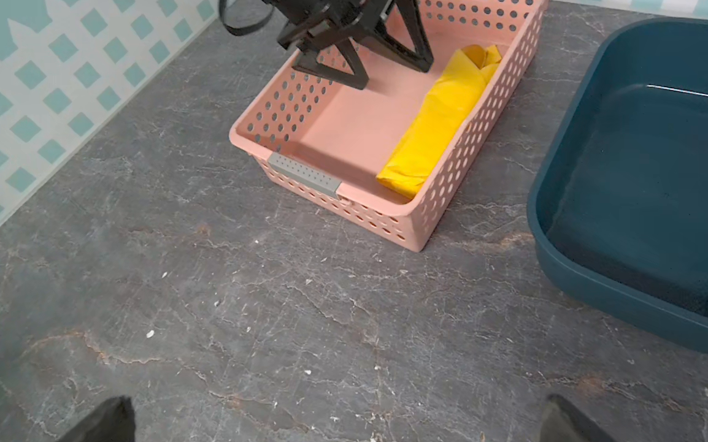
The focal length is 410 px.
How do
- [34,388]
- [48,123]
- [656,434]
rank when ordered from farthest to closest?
[48,123] → [34,388] → [656,434]

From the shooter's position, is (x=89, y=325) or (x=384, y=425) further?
(x=89, y=325)

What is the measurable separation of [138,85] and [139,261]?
403 mm

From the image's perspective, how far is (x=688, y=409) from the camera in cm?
28.0

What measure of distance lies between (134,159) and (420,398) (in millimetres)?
468

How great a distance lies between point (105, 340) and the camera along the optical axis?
1.357ft

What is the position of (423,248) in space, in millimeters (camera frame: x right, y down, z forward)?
(61, 22, 378)

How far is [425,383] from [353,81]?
27.5 centimetres

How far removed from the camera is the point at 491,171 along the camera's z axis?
0.398 metres

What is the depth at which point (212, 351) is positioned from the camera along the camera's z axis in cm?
37.9

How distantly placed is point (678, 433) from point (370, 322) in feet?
0.689

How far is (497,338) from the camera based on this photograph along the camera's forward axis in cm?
32.6

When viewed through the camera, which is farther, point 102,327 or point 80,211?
point 80,211

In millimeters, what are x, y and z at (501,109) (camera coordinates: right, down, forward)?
(148, -107, 419)

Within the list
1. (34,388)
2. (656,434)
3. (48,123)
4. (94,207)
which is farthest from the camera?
(48,123)

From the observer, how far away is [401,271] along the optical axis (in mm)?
372

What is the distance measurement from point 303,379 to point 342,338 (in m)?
0.044

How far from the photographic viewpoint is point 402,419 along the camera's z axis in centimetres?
31.5

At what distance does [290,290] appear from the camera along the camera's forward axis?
39.0cm

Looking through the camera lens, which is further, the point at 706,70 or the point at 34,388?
the point at 34,388

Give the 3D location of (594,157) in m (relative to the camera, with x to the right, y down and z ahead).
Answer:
(0.213, -0.054, 0.374)

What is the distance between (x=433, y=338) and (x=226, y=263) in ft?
0.717

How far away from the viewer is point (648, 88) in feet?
1.279
